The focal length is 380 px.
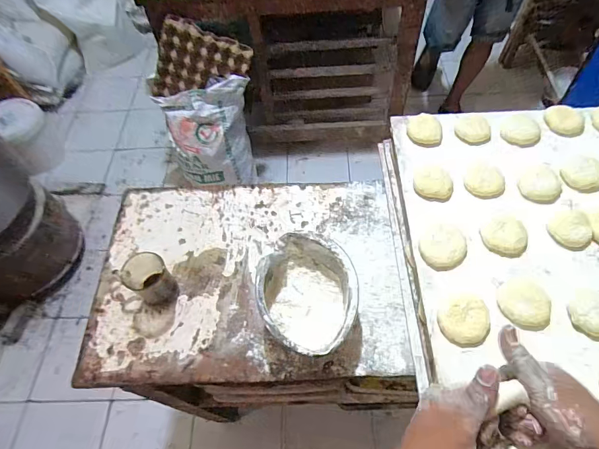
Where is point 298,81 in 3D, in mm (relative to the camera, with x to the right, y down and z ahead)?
(-2, -691, 1857)

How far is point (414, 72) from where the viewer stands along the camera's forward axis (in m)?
2.23

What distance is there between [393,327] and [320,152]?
151.7 centimetres

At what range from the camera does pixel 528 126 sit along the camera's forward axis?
76.5cm

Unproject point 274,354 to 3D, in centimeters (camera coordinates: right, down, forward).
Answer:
(-4.1, 21.7, 64.3)

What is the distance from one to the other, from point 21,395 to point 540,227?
179.9 centimetres

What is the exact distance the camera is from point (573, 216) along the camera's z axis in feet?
2.06

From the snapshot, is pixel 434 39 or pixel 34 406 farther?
pixel 434 39

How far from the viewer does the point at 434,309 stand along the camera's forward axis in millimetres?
577

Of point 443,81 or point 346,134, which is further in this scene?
point 443,81

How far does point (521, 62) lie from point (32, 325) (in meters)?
3.04

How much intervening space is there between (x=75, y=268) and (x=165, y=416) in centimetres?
86.2

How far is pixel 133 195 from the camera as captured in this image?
84.7 centimetres

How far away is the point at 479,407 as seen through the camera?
0.32m

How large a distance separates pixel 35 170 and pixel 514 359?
2.25 meters

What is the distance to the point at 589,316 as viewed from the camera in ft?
1.78

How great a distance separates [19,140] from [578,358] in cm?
232.7

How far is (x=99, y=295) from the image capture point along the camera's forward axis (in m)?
0.72

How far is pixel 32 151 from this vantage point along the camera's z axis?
2.02 metres

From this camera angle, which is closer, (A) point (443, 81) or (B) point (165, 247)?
(B) point (165, 247)

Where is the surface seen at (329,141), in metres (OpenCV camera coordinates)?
(0.160, -0.443, 2.052)

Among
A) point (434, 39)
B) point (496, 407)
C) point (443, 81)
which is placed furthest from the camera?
point (443, 81)

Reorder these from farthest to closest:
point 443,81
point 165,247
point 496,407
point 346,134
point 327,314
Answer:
point 443,81 > point 346,134 > point 165,247 > point 327,314 > point 496,407
